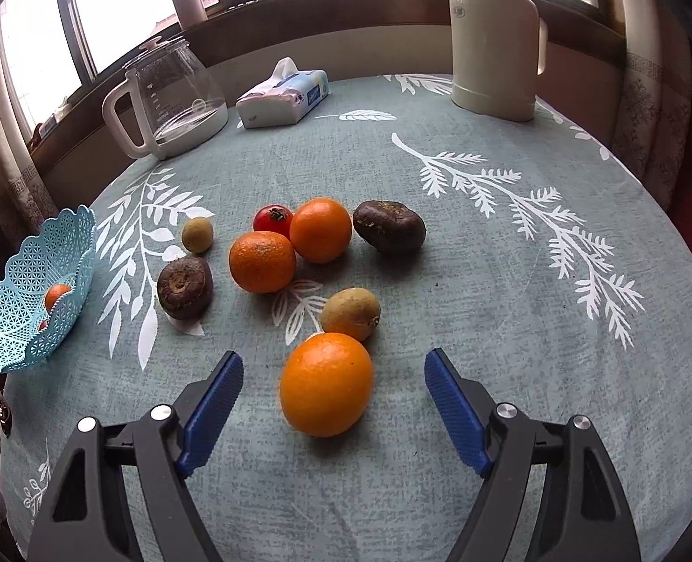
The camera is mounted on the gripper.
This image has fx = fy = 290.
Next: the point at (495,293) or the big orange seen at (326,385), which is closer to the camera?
Going with the big orange seen at (326,385).
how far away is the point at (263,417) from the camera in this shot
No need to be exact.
The depth is 12 centimeters.
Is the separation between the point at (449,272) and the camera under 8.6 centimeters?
no
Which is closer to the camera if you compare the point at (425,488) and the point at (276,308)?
Pretty sure it's the point at (425,488).
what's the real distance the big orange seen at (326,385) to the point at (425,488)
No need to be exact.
Around 6 centimeters.
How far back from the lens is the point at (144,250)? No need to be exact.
Depth: 22 centimeters.
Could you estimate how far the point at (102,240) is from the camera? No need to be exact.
It's roughly 25 centimeters from the lens.
